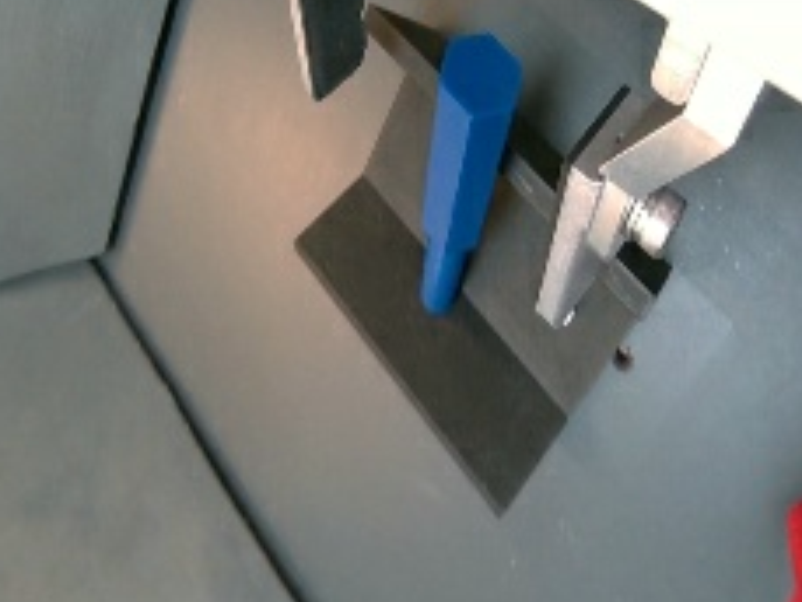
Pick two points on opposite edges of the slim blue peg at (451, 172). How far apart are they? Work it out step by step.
Real size ≈ 1.9 cm
Edge pixels: (429, 169), (491, 179)
Size in pixels = sqrt((491 - 429)^2 + (179 - 169)^2) = 63 px
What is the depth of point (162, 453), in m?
0.335
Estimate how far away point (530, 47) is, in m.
0.213
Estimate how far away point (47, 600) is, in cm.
30.5
